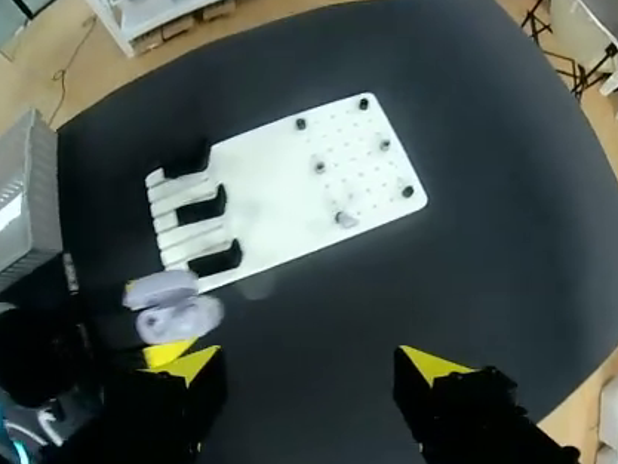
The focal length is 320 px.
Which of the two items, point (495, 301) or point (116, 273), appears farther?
point (116, 273)

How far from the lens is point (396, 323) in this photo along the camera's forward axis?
0.308 m

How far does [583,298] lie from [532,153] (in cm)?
21.5

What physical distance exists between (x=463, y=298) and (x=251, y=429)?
274 millimetres

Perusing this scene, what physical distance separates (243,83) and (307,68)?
3.37 inches

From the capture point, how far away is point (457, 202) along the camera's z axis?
331 millimetres

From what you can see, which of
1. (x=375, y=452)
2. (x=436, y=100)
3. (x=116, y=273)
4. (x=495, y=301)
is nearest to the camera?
(x=375, y=452)

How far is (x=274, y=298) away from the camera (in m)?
0.319

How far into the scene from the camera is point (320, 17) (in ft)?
1.301

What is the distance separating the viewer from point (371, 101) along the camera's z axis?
1.163ft

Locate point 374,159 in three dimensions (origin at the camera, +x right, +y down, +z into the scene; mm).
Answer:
(72, -82, 340)

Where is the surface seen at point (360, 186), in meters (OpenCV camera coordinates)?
(0.056, -0.050, 0.334)

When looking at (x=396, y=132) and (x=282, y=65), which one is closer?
(x=396, y=132)

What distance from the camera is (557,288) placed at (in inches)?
11.97

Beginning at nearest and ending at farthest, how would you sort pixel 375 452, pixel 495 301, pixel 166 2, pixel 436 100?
pixel 375 452
pixel 495 301
pixel 436 100
pixel 166 2

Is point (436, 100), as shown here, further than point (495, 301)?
Yes

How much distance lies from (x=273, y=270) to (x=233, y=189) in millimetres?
100

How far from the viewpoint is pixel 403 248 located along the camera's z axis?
12.75 inches

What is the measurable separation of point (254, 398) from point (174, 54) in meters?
1.623

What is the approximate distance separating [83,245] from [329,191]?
0.328m

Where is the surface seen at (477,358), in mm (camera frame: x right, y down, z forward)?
(189, 141, 295)

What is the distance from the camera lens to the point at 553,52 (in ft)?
3.872

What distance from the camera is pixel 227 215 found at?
0.332m
